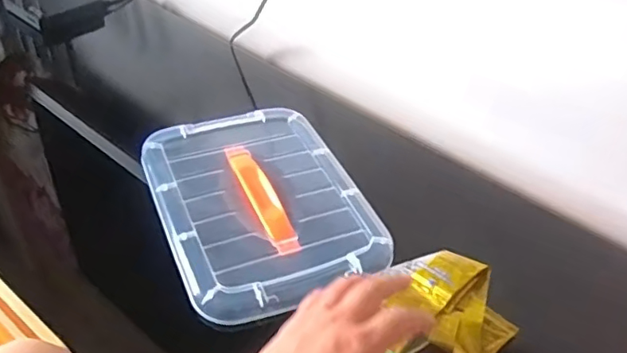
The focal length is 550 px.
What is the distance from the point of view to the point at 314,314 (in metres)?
0.397

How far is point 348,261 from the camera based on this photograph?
52.2 cm

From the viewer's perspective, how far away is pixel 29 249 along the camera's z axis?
2.165 meters

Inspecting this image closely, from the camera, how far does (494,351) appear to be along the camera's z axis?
483 mm

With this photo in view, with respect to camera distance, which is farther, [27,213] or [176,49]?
[27,213]

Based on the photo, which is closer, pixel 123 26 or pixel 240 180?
pixel 240 180

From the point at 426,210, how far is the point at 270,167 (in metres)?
0.293

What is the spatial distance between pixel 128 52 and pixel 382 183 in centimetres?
64.5

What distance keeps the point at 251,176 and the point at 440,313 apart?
0.247 meters

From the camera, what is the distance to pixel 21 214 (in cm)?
208.4

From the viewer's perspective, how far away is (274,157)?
633 millimetres

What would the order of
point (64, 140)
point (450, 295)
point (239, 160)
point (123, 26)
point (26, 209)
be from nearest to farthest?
point (450, 295)
point (239, 160)
point (123, 26)
point (64, 140)
point (26, 209)

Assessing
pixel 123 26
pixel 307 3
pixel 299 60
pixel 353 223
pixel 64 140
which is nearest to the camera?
pixel 353 223

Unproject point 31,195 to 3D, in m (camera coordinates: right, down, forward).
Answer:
(-1.059, 0.070, 2.070)

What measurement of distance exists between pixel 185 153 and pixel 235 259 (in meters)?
0.166

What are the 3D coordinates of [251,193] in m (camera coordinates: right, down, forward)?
(-0.066, 0.018, 0.581)

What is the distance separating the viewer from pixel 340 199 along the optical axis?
0.587 meters

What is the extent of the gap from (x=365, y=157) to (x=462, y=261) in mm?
342

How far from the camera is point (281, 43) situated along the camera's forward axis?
0.795 m

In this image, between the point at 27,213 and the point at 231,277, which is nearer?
the point at 231,277

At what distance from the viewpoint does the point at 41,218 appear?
7.054 ft

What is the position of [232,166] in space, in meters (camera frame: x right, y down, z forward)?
(-0.089, -0.011, 0.611)

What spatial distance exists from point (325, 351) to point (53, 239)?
2157 millimetres
